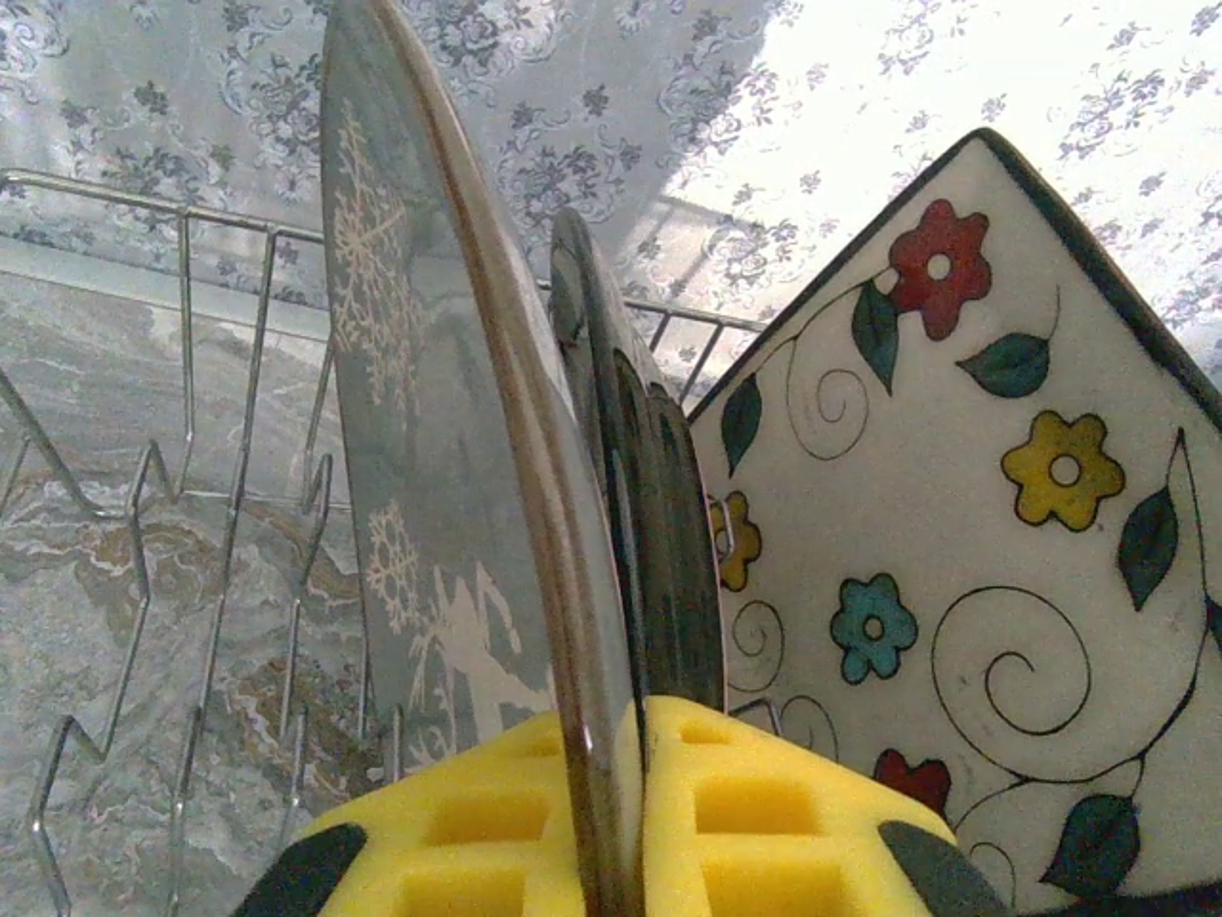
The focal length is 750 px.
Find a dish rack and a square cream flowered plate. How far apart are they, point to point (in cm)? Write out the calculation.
Dish rack: at (316, 507), depth ≈ 32.3 cm
Square cream flowered plate: at (961, 457), depth ≈ 23.9 cm
Difference in the image plane ≈ 24.2 cm
Depth difference = 32.3 - 23.9 = 8.4 cm
Total distance = √(difference in the image plane² + depth difference²) = √(24.2² + 8.4²) = 25.6 cm
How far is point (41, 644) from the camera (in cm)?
25.3
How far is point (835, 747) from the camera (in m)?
0.260
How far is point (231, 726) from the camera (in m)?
0.263
